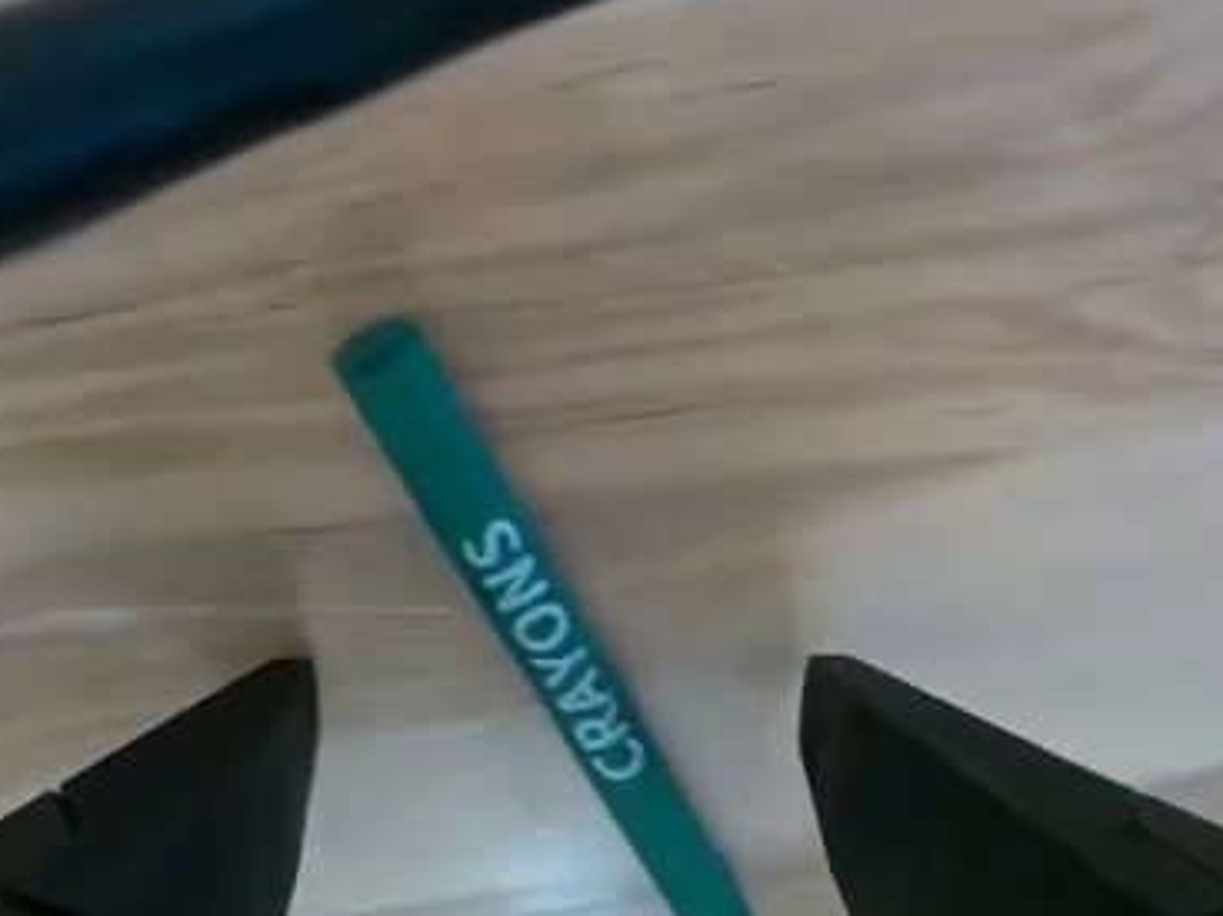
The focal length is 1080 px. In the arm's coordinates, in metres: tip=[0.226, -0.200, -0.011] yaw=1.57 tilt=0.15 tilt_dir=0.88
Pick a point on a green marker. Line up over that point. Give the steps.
Green marker: at (384, 361)
Going straight down, the gripper lands at: (564, 711)
Offset right in the image ~ -0.016 m
Offset up in the image ~ 0.038 m
Image right, in the arm's axes = (cos(yaw), sin(yaw)) = (cos(1.57), sin(1.57)) = (0.001, 1.000)
Image up, in the arm's axes = (-sin(yaw), cos(yaw)) = (-1.000, 0.001)
Move = offset right * image right + offset up * image up = -0.016 * (0.001, 1.000) + 0.038 * (-1.000, 0.001) = (-0.038, -0.016) m
Goal = tip + move = (0.226, -0.200) + (-0.038, -0.016) = (0.188, -0.216) m
Distance to move = sqrt((-0.038)**2 + (-0.016)**2) = 0.041 m
Lined up to begin with (within 0.02 m)? 0.041 >= 0.02, so no
